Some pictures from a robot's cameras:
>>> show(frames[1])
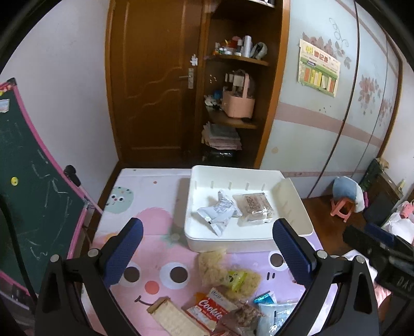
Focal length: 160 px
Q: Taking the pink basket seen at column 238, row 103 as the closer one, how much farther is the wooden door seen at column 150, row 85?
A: Roughly 26.1 cm
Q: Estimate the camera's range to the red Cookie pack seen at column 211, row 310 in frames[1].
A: Roughly 21.9 cm
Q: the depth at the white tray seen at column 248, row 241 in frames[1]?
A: Roughly 30.9 cm
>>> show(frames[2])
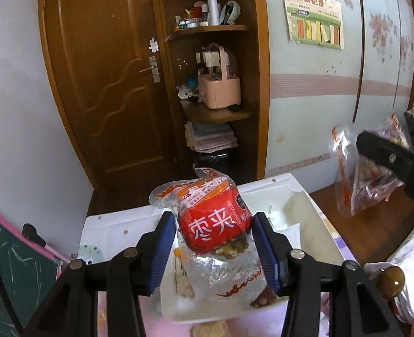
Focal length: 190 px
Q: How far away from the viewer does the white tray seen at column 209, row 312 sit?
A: Roughly 27.9 cm
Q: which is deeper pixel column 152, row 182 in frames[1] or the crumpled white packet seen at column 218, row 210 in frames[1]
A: Pixel column 152, row 182 in frames[1]
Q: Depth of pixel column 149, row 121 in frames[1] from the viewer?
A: Roughly 142.9 cm
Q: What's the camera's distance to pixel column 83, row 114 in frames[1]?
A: Roughly 85.5 cm
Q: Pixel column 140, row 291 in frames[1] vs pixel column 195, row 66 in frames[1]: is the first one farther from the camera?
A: No
